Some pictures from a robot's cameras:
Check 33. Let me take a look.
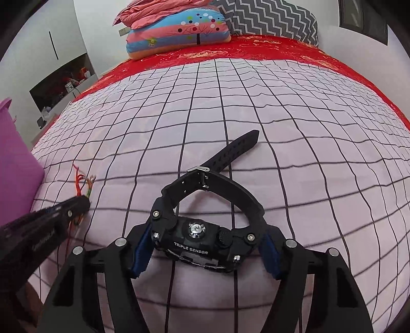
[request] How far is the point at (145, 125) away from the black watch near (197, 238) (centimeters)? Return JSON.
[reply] {"result_cm": 18.8}
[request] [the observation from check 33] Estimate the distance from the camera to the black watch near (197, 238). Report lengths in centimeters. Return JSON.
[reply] {"result_cm": 8.1}
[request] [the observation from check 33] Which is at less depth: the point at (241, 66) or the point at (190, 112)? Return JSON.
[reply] {"result": "point at (190, 112)"}
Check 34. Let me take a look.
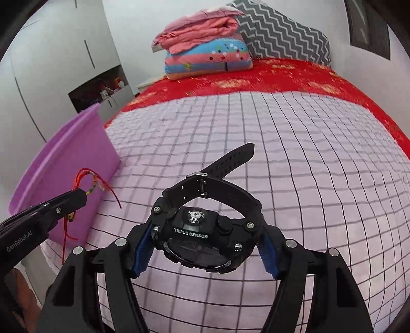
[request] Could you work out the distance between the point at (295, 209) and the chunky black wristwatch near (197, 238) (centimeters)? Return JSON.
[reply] {"result_cm": 22.2}
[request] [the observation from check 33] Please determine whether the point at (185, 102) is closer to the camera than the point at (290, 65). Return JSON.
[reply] {"result": true}
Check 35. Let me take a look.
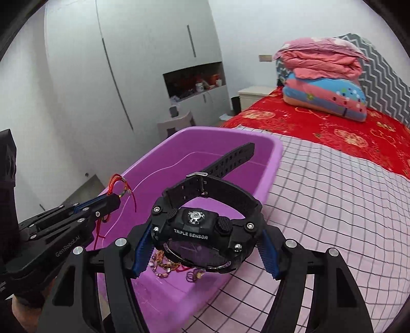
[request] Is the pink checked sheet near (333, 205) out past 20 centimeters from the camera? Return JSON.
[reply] {"result": true}
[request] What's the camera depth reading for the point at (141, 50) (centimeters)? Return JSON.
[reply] {"result_cm": 106.4}
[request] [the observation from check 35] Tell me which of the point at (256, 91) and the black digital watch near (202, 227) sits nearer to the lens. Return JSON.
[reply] {"result": "black digital watch near (202, 227)"}
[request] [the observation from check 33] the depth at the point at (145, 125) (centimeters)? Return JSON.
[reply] {"result_cm": 21.1}
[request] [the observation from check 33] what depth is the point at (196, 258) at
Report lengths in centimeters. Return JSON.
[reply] {"result_cm": 8.6}
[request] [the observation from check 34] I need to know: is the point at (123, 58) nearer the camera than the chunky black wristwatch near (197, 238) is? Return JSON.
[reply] {"result": false}
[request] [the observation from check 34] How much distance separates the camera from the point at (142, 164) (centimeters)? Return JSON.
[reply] {"result_cm": 39.1}
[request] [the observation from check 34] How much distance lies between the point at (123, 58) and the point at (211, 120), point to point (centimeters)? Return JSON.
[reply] {"result_cm": 227.1}
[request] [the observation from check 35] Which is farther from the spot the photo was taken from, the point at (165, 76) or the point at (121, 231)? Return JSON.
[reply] {"result": "point at (165, 76)"}
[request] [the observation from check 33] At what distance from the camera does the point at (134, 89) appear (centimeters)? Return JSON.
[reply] {"result_cm": 32.5}
